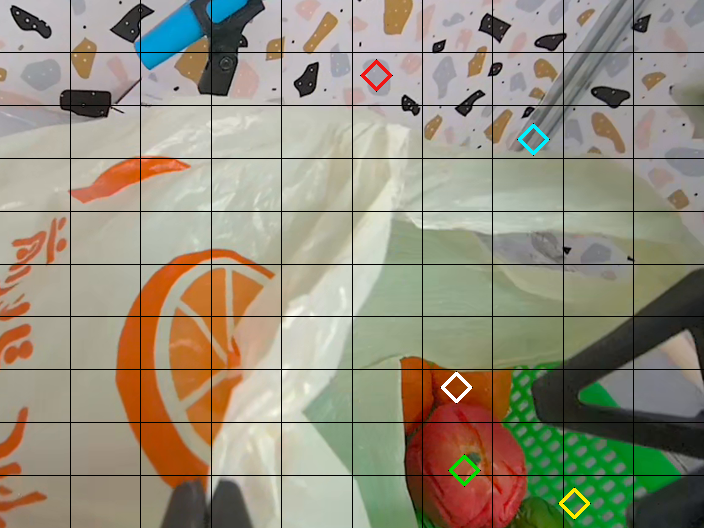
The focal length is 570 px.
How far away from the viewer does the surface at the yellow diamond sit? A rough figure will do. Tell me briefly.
About 42cm.
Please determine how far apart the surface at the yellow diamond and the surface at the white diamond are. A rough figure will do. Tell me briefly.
~9cm
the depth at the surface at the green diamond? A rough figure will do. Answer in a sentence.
Its depth is about 36cm.
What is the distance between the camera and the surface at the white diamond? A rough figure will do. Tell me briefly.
41cm, roughly.
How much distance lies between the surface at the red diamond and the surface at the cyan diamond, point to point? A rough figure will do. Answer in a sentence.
The distance is about 32cm.
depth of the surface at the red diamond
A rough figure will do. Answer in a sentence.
Its depth is about 73cm.
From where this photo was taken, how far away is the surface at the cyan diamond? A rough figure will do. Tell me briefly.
Maybe 94cm.
